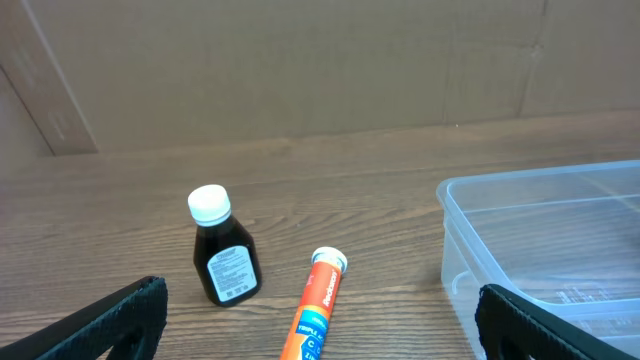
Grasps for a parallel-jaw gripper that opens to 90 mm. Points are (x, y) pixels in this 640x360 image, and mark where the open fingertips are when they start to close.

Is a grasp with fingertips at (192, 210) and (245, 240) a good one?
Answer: Yes

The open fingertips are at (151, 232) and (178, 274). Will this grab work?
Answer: No

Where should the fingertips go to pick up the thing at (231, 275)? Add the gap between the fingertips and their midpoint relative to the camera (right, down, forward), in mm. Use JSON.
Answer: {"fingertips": [[186, 232], [243, 222]], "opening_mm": 46, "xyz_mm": [-87, 38, 266]}

